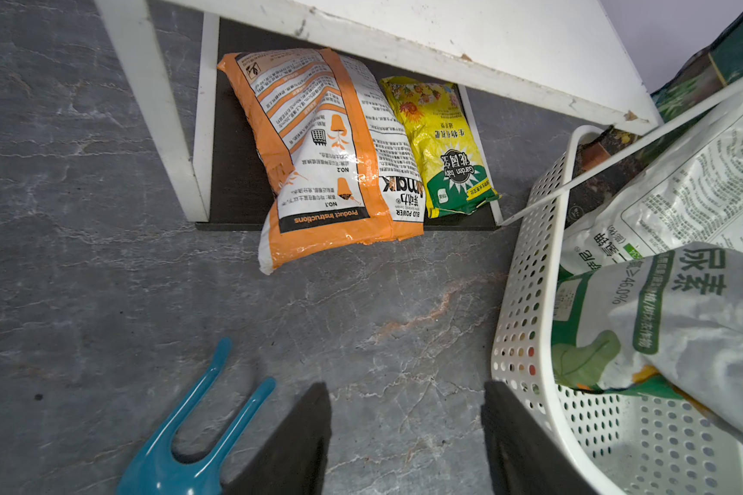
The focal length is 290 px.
Sideways adjustment for the orange bag seen at (332, 142)? Answer in inches. Positive means right. -2
What is the forward (approach-axis) distance from the jaw tips to the white perforated plastic basket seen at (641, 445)? Answer in inches. 4
Would a move to the left bring the gripper in line with the yellow bag seen at (424, 104)? Answer yes or no. No
